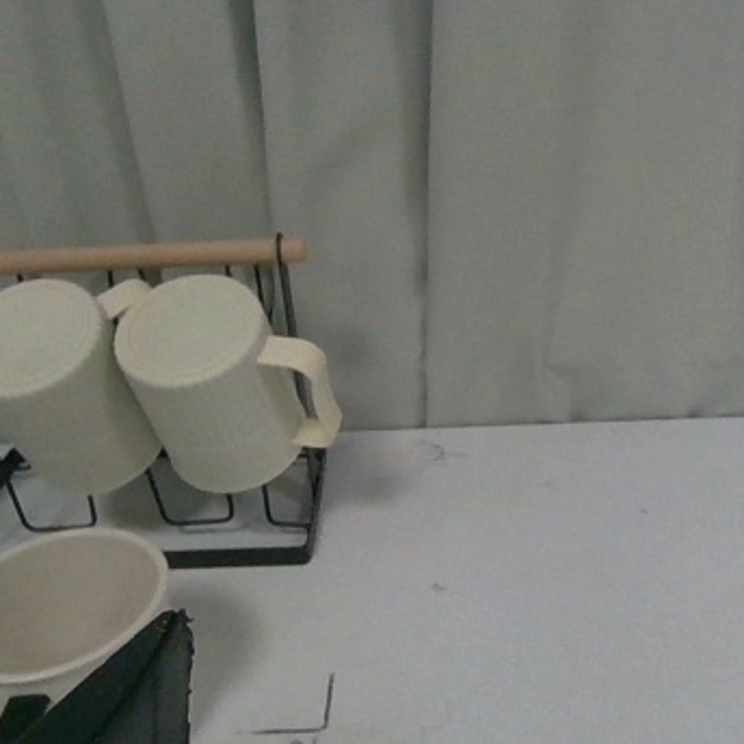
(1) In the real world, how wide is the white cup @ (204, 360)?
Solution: Approx. 84 mm.
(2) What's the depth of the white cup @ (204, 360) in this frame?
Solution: Approx. 413 mm.
